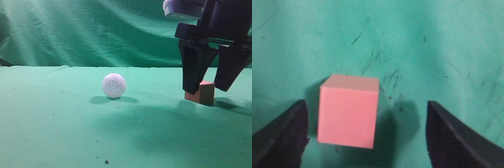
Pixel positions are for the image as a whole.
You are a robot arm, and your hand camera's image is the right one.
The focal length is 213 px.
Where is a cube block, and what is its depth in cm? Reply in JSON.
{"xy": [349, 111], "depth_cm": 11.5}
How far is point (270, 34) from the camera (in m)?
0.145
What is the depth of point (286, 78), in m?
0.148
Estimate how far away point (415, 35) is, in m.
0.140
